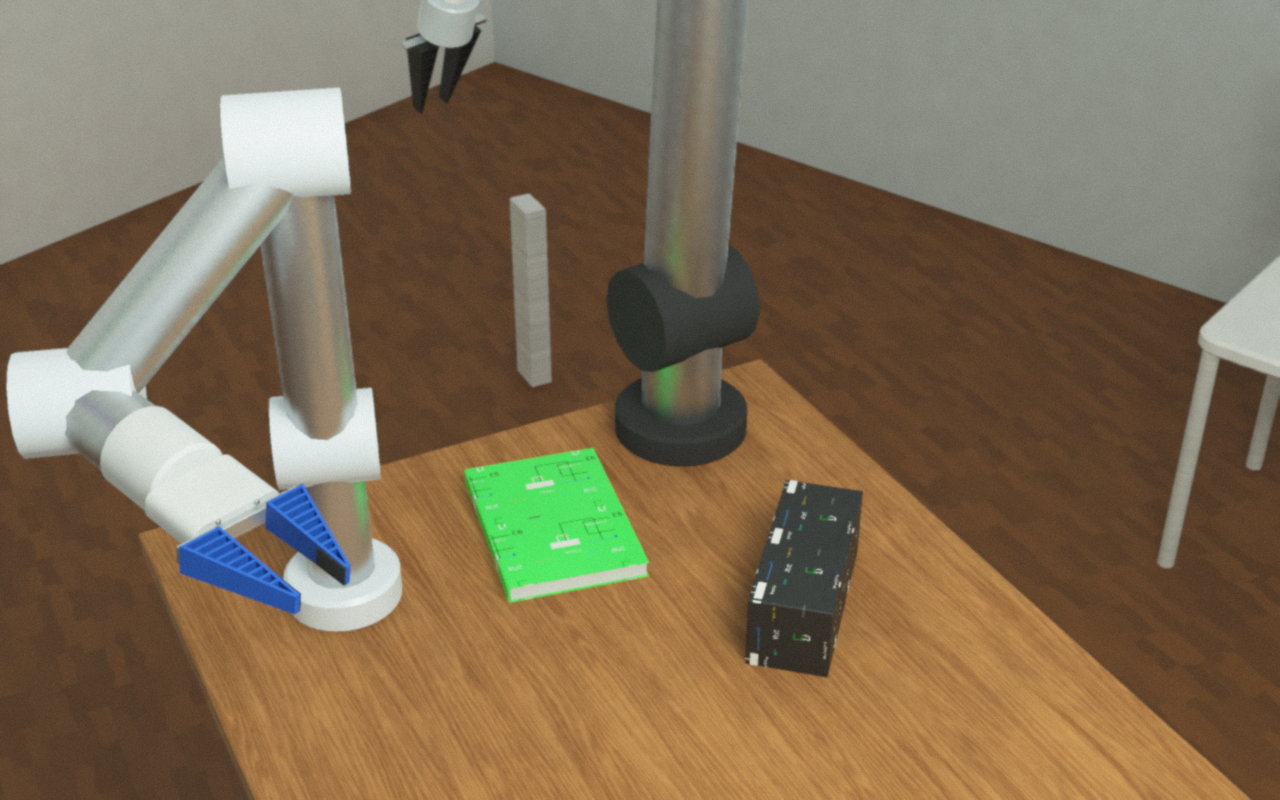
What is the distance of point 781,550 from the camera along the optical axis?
4.887ft

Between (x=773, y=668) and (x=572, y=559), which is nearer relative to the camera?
(x=773, y=668)

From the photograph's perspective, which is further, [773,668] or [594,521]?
[594,521]

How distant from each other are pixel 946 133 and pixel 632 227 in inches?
30.50

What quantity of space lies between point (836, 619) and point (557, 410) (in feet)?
6.125

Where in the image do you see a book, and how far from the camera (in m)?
(554, 525), 1.613 m

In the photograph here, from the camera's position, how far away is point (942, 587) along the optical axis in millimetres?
1561

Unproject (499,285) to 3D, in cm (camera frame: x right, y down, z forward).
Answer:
(-31.4, -25.6, 371.9)

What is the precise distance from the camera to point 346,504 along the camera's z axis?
145.9 centimetres

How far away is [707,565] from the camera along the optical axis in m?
1.588

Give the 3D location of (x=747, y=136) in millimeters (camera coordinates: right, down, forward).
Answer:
(280, -687, 4344)

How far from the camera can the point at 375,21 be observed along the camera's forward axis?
14.540ft

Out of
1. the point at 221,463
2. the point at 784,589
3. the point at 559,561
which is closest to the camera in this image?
the point at 221,463

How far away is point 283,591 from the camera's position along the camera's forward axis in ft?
3.671

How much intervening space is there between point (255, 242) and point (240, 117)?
0.095 metres

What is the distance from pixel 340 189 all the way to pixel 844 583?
1.889ft

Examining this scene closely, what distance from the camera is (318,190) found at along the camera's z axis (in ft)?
4.093

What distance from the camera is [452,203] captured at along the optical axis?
4.066 meters
